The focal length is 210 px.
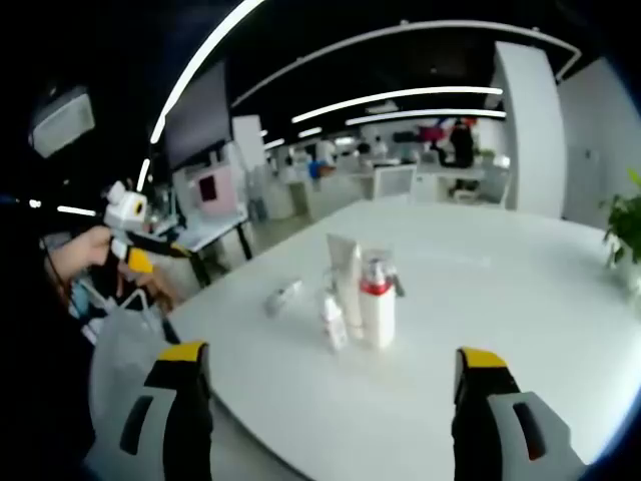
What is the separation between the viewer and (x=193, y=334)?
1.312 ft

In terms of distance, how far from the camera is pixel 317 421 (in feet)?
0.710

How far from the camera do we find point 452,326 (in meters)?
0.323

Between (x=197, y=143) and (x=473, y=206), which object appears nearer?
(x=197, y=143)

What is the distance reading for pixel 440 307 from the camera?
1.225 feet

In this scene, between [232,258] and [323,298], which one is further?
[232,258]

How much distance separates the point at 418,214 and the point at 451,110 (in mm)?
5142

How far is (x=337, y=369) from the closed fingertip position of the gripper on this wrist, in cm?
21.2

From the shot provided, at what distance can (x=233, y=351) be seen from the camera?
1.153 ft

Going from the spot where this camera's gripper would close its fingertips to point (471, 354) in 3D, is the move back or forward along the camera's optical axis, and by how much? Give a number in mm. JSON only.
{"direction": "back", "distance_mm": 49}

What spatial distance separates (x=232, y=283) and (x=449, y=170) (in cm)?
275.6

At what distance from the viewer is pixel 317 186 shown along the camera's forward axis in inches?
114.98

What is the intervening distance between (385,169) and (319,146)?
351.2 cm

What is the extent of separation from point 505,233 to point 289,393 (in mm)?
810

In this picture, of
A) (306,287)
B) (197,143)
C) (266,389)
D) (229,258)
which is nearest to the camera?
(266,389)

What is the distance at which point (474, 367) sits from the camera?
0.069 metres

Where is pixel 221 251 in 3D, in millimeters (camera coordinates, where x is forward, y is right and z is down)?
(1973, -1143, -3)

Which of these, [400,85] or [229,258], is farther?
[400,85]

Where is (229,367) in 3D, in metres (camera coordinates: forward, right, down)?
(0.314, -0.189, 0.212)

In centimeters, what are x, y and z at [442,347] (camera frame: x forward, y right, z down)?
(28.9, 17.8, 15.6)

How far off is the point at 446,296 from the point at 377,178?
5.083 ft

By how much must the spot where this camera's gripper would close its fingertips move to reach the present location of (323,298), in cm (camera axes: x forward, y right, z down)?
(16.1, -2.5, 0.9)

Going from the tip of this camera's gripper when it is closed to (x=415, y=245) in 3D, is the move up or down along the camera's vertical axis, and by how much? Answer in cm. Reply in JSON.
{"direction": "up", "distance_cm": 7.5}

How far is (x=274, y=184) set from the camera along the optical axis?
358.3 cm

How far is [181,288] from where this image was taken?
148.4cm

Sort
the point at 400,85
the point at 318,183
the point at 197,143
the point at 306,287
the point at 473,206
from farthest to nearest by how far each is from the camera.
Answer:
1. the point at 400,85
2. the point at 318,183
3. the point at 473,206
4. the point at 197,143
5. the point at 306,287

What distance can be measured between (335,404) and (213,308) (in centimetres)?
41.4
